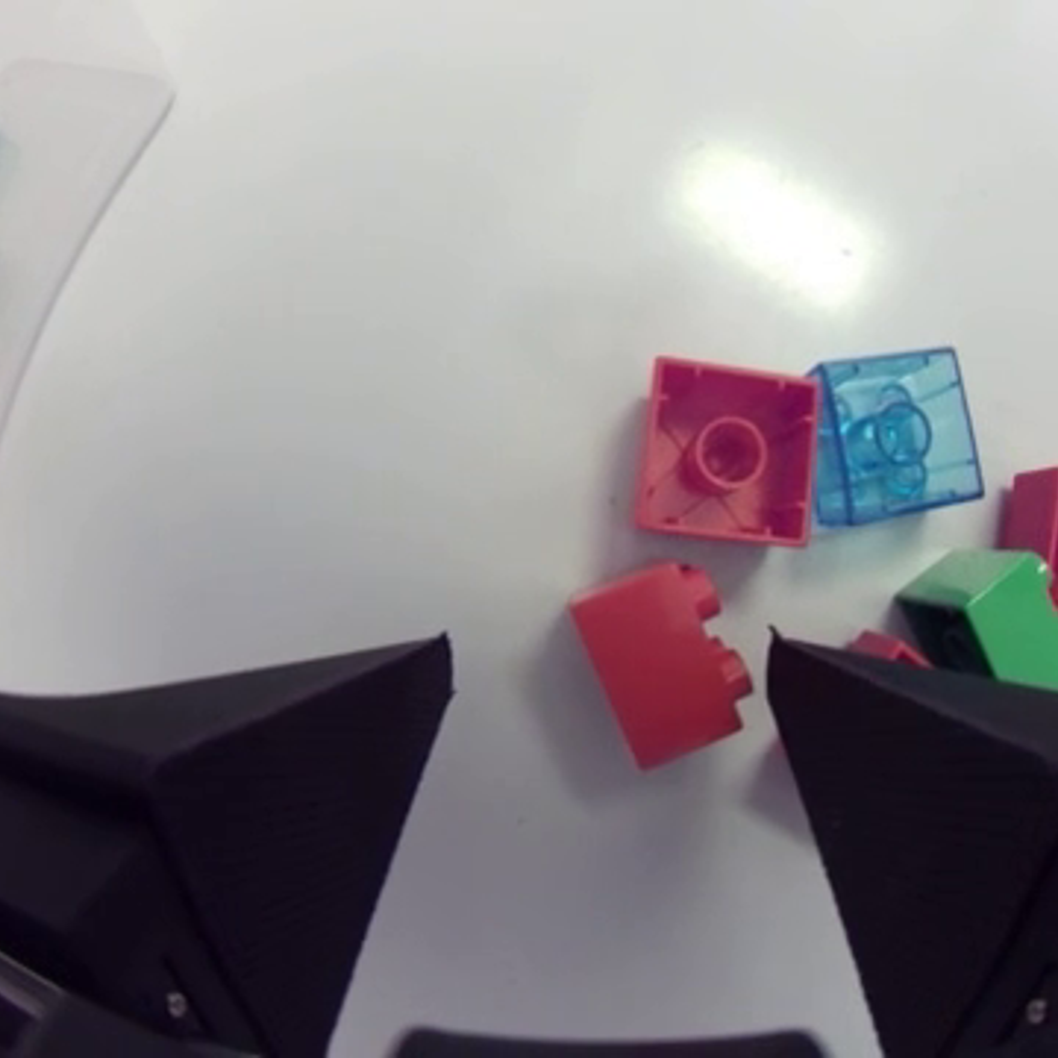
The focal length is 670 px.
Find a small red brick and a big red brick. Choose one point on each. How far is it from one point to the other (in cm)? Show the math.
Small red brick: at (659, 662), depth: about 10.7 cm
Big red brick: at (727, 451), depth: about 12.5 cm
Gap in the image plane: about 3.9 cm
Depth gap = 12.5 - 10.7 = 1.8 cm
Total distance = sqrt(gap in the image plane^2 + depth gap^2) = sqrt(3.9^2 + 1.8^2) = 4.3 cm
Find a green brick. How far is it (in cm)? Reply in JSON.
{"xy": [985, 615], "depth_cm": 10.9}
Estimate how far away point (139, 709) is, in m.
0.05
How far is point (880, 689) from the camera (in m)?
0.07
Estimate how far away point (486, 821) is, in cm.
13.4
